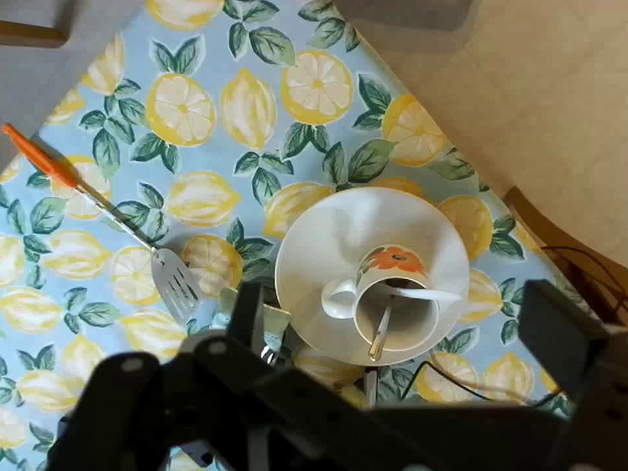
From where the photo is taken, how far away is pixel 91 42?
1.247 m

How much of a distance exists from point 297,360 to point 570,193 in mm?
1038

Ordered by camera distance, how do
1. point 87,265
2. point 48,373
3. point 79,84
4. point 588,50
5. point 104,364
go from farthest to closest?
point 588,50 > point 48,373 > point 87,265 > point 79,84 > point 104,364

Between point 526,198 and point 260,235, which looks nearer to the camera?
point 260,235

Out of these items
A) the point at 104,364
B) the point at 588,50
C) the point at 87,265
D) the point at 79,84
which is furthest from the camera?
the point at 588,50

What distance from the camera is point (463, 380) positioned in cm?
60.6

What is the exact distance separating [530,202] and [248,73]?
1054 mm

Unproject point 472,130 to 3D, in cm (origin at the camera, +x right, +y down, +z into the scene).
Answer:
(41.9, -27.8, 128.2)

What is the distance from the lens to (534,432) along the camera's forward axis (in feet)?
0.293

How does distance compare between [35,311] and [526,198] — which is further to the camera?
[526,198]

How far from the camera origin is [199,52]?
0.508 metres

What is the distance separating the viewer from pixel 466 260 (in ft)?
1.749

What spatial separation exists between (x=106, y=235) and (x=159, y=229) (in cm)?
6.9

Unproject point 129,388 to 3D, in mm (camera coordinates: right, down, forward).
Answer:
(-38, 32, 98)

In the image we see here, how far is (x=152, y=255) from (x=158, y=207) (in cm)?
6.1

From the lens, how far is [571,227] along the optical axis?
1347 mm

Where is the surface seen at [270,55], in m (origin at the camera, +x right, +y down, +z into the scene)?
(-0.046, -0.189, 0.504)

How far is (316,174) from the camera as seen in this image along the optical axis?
0.540 metres

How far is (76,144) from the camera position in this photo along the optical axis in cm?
55.1

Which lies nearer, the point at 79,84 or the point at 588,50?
the point at 79,84

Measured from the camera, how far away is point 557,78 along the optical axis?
4.001 feet

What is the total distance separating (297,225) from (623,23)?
1.104 m

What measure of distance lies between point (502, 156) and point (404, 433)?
52.26 inches
